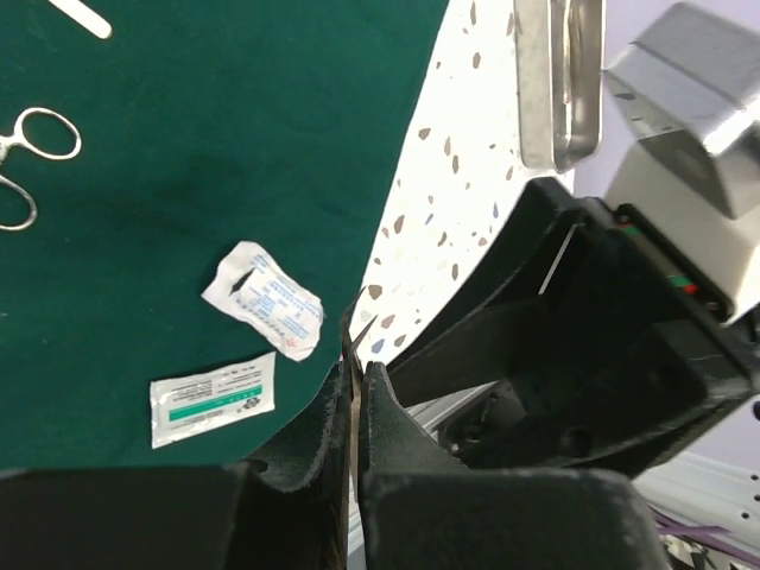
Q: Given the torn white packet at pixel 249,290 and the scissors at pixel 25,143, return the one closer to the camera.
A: The scissors
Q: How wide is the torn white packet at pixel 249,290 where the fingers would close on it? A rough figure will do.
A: 4 centimetres
